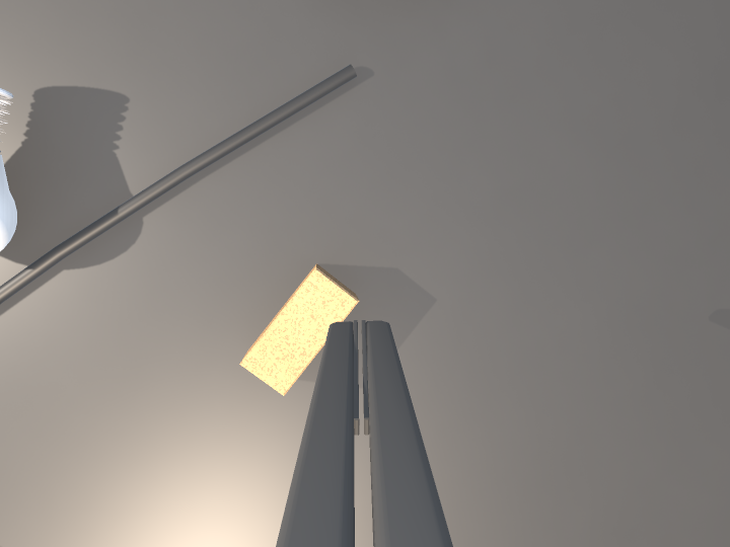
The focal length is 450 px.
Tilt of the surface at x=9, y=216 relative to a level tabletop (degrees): 83 deg
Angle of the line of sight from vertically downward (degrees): 7 deg
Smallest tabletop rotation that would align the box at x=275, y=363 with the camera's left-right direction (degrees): 51 deg
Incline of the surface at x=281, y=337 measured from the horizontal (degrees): 0 deg
